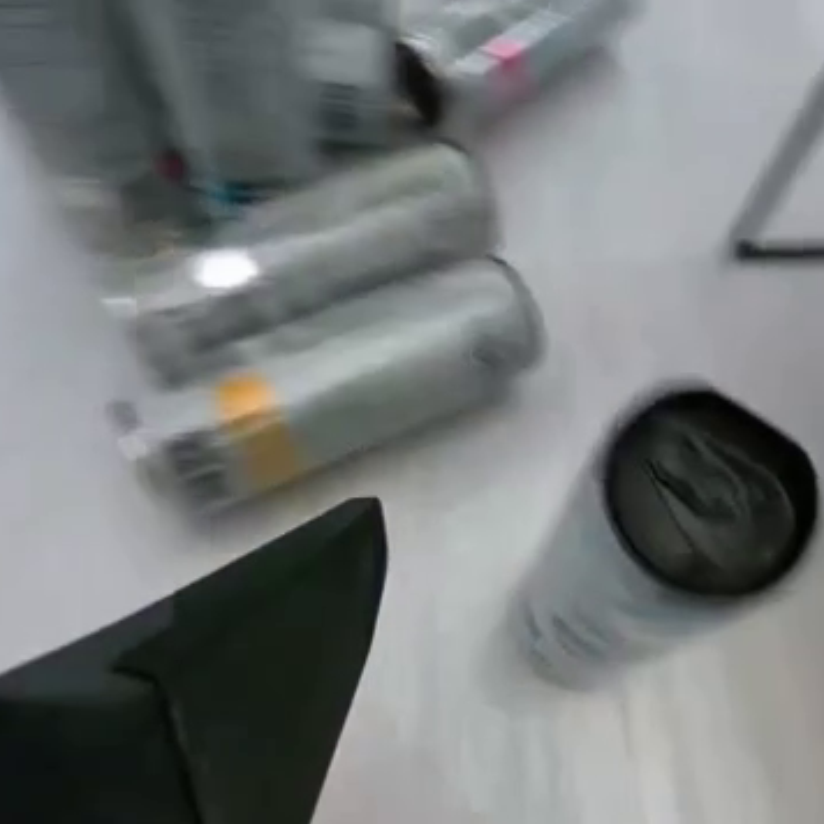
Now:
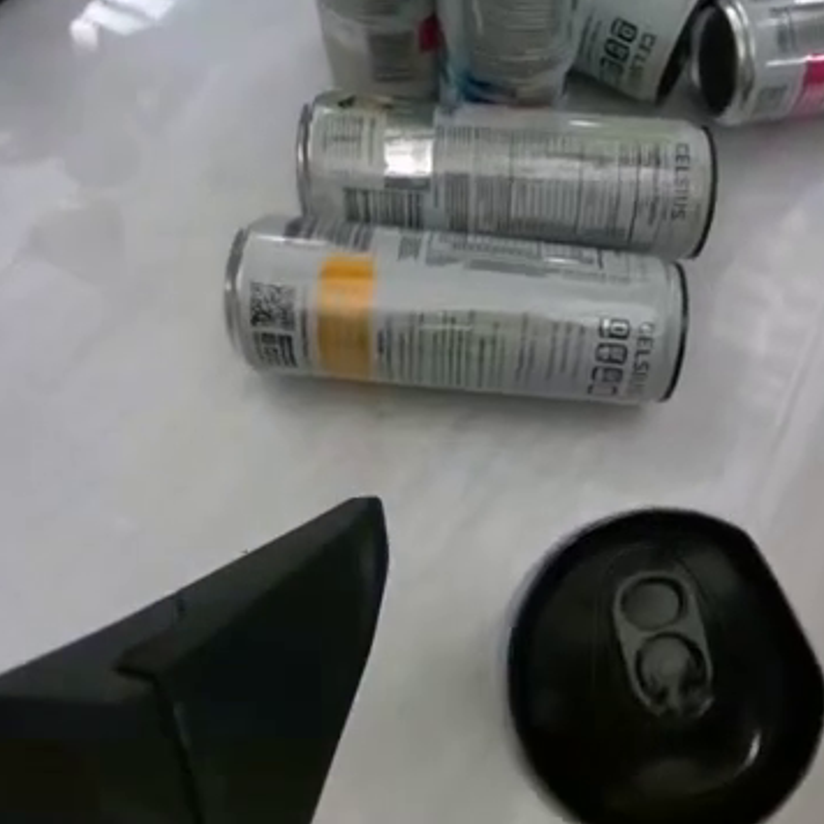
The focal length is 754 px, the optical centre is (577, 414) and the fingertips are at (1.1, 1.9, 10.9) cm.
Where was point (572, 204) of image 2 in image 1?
[382, 249]
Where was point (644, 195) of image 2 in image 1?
[433, 216]
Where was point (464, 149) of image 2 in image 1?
[274, 244]
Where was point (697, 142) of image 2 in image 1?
[449, 156]
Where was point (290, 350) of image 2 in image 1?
[221, 482]
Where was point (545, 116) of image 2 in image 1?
[320, 189]
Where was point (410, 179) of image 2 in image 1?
[238, 290]
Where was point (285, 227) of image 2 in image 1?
[159, 381]
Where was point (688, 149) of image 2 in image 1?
[450, 164]
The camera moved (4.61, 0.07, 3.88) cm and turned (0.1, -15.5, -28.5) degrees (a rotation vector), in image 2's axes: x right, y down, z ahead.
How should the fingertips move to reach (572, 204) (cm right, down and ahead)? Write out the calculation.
In image 1: (382, 249)
Lens distortion: small
With the camera's turn undone = (382, 249) rotated by (-0.1, 15.5, 28.5) degrees = (681, 231)
Shift in x = 681 − 572 = 109 px
Pixels from centre = 681 − 577 = 104 px
Depth = (focal length × move right − pixels from centre × move ahead) ÷ shift = (754 × 4.61 − 104 × 3.88) ÷ 109 = (3475.94 − 403.52) ÷ 109 = 3072.42 ÷ 109 = 28.2 cm
Right of the camera = (x − centre x) × depth ÷ focal length = (572 − 577) × 28.2 ÷ 754 = -0.2 cm
Down from the camera = (y − centre y) × depth ÷ focal length = (204 − 414) × 28.2 ÷ 754 = -7.9 cm
Offset = (right, down, depth) − fingertips = (-0.2, -7.9, 28.2) − (1.1, 1.9, 10.9) = (-1.3, -9.8, 17.3) cm
If I closed now, would that point be between the fingertips? no
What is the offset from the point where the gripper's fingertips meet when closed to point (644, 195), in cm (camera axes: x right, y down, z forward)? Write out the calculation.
In image 1: (433, 216)
Lens distortion: small
With the camera's turn undone = (433, 216) rotated by (-0.1, 15.5, 28.5) degrees = (742, 222)
Shift in x = 742 − 644 = 98 px
Pixels from centre = 742 − 577 = 165 px
Depth = (focal length × move right − pixels from centre × move ahead) ÷ shift = (754 × 4.61 − 165 × 3.88) ÷ 98 = (3475.94 − 640.2) ÷ 98 = 2835.74 ÷ 98 = 28.9 cm
Right of the camera = (x − centre x) × depth ÷ focal length = (644 − 577) × 28.9 ÷ 754 = 2.6 cm
Down from the camera = (y − centre y) × depth ÷ focal length = (195 − 414) × 28.9 ÷ 754 = -8.4 cm
Offset = (right, down, depth) − fingertips = (2.6, -8.4, 28.9) − (1.1, 1.9, 10.9) = (1.5, -10.3, 18.0) cm
If I closed now, would that point be between the fingertips? no
